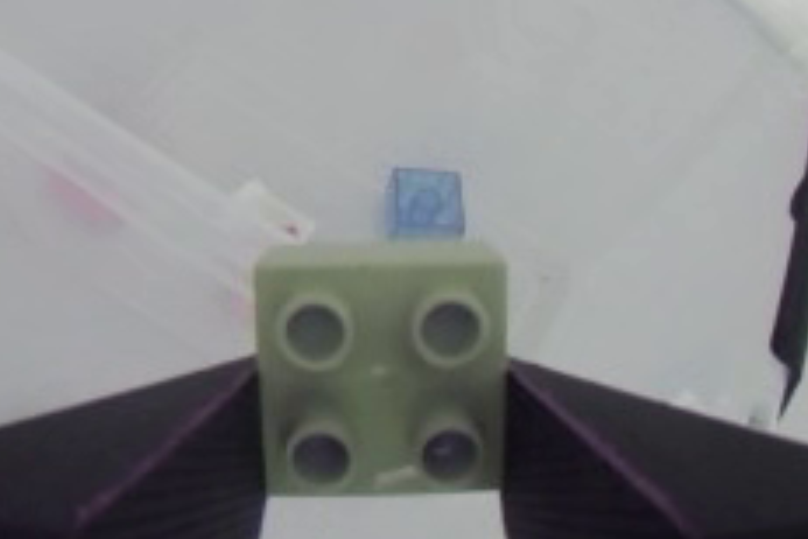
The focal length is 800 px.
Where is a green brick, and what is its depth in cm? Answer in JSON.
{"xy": [390, 390], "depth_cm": 9.6}
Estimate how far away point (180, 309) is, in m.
0.329
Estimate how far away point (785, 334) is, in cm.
17.3
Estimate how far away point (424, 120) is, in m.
0.367
